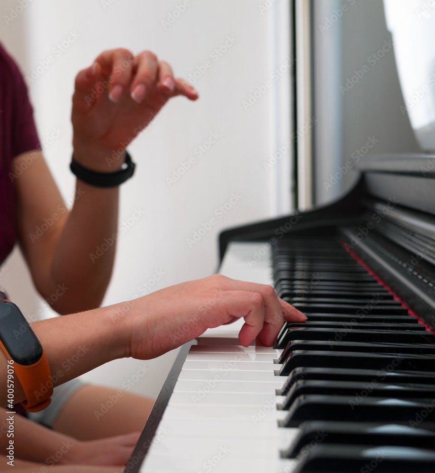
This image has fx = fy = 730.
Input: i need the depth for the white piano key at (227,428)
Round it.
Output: 33 cm
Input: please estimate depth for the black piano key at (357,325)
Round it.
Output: 42 cm
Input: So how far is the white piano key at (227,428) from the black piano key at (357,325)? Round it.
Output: 12 cm
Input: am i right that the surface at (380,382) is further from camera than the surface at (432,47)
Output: no
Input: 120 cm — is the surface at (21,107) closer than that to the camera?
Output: yes
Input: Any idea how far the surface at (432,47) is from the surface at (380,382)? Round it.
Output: 35 cm
